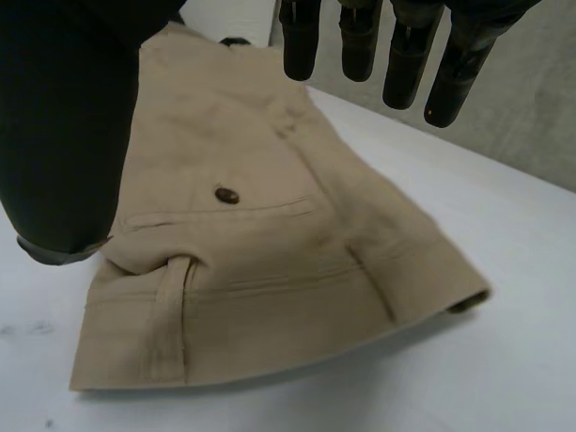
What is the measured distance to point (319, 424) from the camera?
21.8 centimetres

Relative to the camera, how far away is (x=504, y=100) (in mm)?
595

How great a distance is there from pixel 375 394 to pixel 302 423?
0.050 metres

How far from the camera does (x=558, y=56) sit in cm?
53.4

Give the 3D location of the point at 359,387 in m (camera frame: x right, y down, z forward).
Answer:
(0.045, 0.109, 0.237)

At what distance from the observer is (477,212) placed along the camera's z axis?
1.371 ft

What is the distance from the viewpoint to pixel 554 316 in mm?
296

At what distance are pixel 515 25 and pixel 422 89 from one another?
0.546 feet

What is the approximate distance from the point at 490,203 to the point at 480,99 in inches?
10.35

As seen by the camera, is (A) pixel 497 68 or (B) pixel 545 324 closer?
(B) pixel 545 324

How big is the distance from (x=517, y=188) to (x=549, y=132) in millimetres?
130

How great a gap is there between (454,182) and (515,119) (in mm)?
215

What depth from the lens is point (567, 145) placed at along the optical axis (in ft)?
1.821

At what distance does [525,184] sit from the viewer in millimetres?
547

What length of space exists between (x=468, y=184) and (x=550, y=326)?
0.234 metres

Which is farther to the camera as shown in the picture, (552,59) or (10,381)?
(552,59)

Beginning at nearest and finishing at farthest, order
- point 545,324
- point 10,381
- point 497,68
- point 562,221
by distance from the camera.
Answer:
point 10,381 → point 545,324 → point 562,221 → point 497,68

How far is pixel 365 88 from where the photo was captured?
0.753 m

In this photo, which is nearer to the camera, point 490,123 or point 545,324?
point 545,324

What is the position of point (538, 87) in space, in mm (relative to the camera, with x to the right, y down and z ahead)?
(383, -197, 560)

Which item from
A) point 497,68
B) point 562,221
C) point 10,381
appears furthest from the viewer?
point 497,68

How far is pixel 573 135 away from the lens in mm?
547

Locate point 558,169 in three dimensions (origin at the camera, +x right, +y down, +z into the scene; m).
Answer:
(0.420, -0.072, 0.571)
